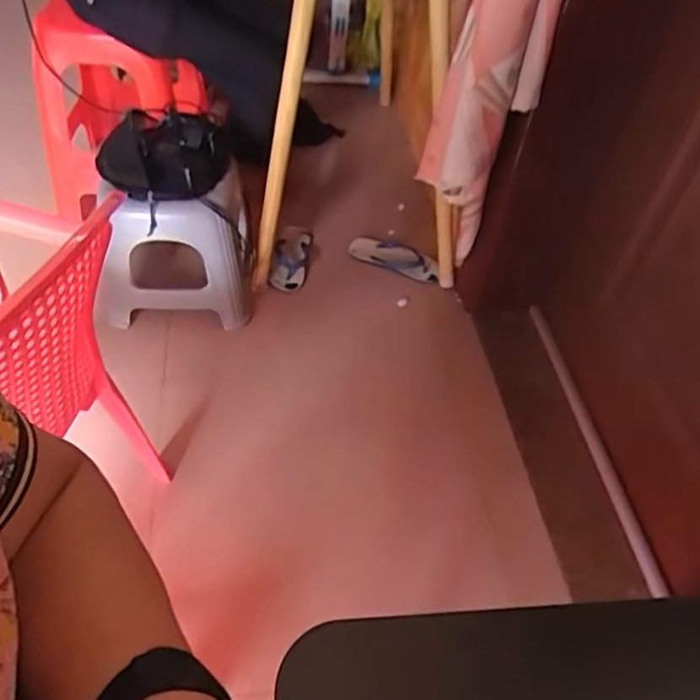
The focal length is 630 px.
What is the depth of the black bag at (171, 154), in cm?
123.8
